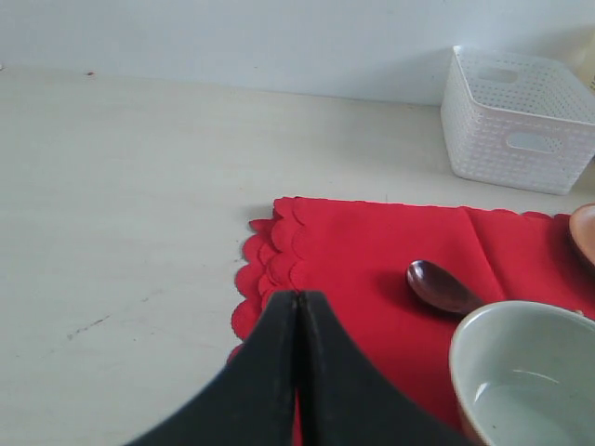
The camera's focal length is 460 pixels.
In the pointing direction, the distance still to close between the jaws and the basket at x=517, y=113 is 0.346 m.
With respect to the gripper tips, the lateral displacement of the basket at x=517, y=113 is 0.212 m to the right.
